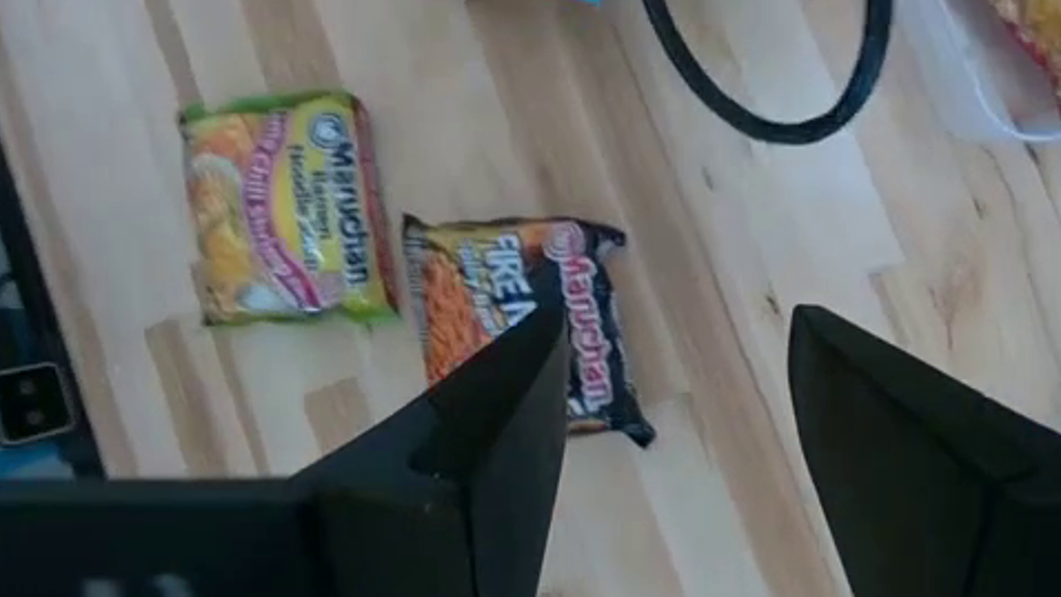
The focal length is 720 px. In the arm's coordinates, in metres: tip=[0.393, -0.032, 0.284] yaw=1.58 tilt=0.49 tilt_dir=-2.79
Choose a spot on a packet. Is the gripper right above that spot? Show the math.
Packet: at (283, 189)
Going straight down, the gripper lands at: (729, 302)
Error right in the image ≈ -0.238 m
Error up in the image ≈ 0.061 m
Image right, in the arm's axes = (cos(yaw), sin(yaw)) = (cos(1.58), sin(1.58)) = (-0.009, 1.000)
Image up, in the arm's axes = (-sin(yaw), cos(yaw)) = (-1.000, -0.009)
Move = error right · image right + error up · image up = -0.238 · (-0.009, 1.000) + 0.061 · (-1.000, -0.009) = (-0.059, -0.239) m
Target = tip + move = (0.393, -0.032) + (-0.059, -0.239) = (0.334, -0.271) m
Length of the move = √((-0.059)² + (-0.239)²) = 0.246 m
Lined up (within 0.02 m)? 0.246 ≥ 0.02, so no
